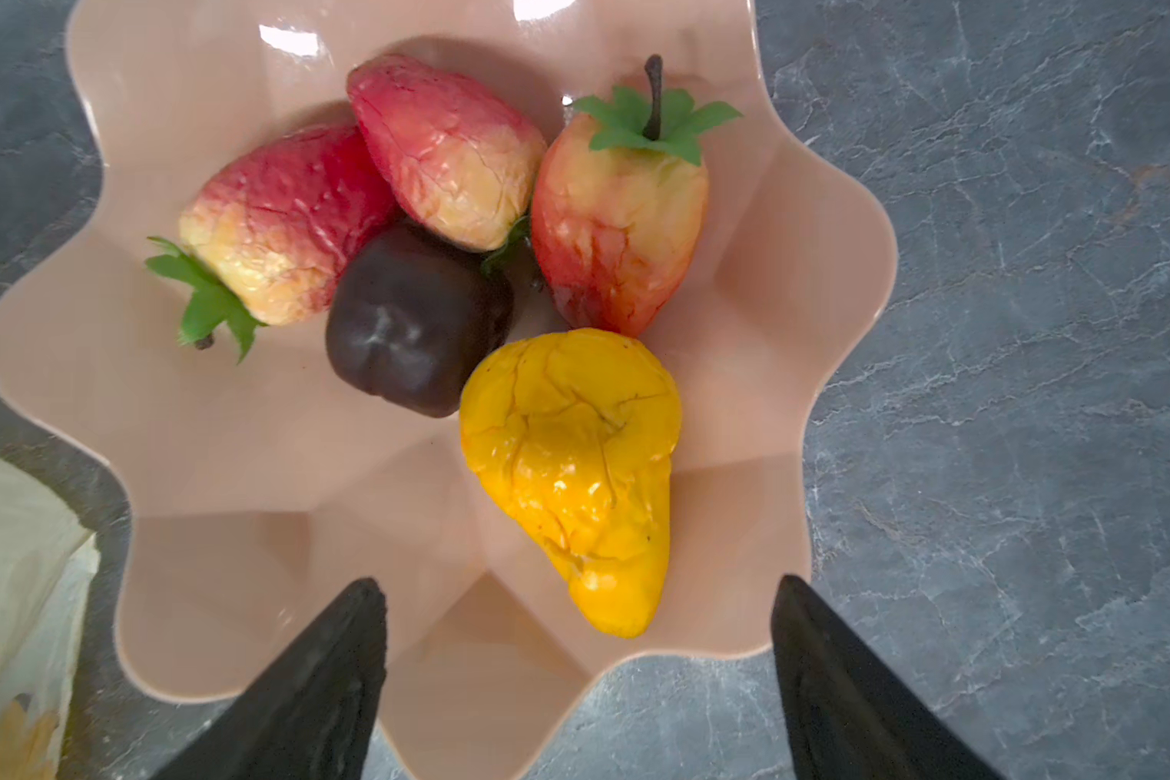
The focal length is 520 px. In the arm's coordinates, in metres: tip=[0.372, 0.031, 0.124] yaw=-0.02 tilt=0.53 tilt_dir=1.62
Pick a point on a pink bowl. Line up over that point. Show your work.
Pink bowl: at (212, 479)
Where the gripper would land: (587, 539)
Gap right in the image ≈ -0.130 m
Gap up in the image ≈ 0.005 m
Image right, in the arm's axes = (cos(yaw), sin(yaw)) = (cos(-0.02), sin(-0.02)) = (1.000, -0.020)
Image up, in the arm's axes = (-sin(yaw), cos(yaw)) = (0.020, 1.000)
Move = gap right · image right + gap up · image up = -0.130 · (1.000, -0.020) + 0.005 · (0.020, 1.000) = (-0.130, 0.008) m
Target = tip + move = (0.372, 0.031) + (-0.130, 0.008) = (0.242, 0.039) m
Distance to move = √((-0.130)² + 0.008²) = 0.130 m
Lined up already (within 0.02 m)? 0.130 ≥ 0.02, so no
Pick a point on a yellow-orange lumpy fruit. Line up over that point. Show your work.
Yellow-orange lumpy fruit: at (570, 462)
Where the gripper would land: (587, 539)
Gap right in the image ≈ -0.004 m
Gap up in the image ≈ 0.020 m
Image right, in the arm's axes = (cos(yaw), sin(yaw)) = (cos(-0.02), sin(-0.02)) = (1.000, -0.020)
Image up, in the arm's axes = (-sin(yaw), cos(yaw)) = (0.020, 1.000)
Move = gap right · image right + gap up · image up = -0.004 · (1.000, -0.020) + 0.020 · (0.020, 1.000) = (-0.004, 0.020) m
Target = tip + move = (0.372, 0.031) + (-0.004, 0.020) = (0.368, 0.051) m
Distance to move = √((-0.004)² + 0.020²) = 0.02040 m
Lined up already (within 0.02 m)? 0.02040 ≥ 0.02, so no
